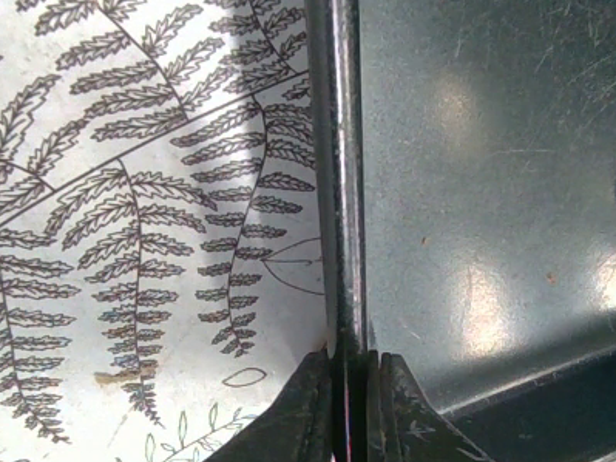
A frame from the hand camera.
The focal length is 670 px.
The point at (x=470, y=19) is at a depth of 127 millimeters.
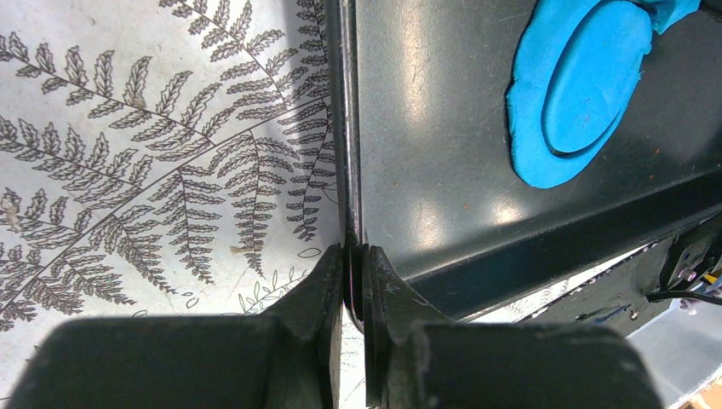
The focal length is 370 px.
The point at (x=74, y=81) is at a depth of 89 millimeters.
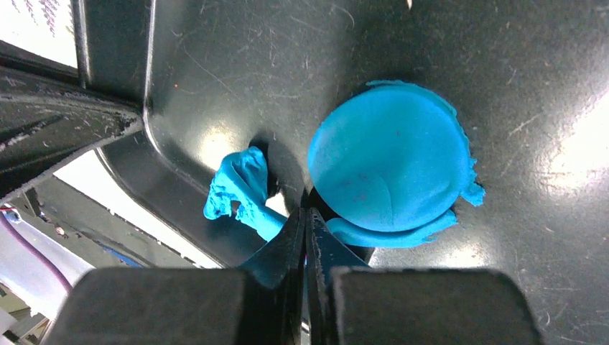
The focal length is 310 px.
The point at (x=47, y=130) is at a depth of 132 millimeters.
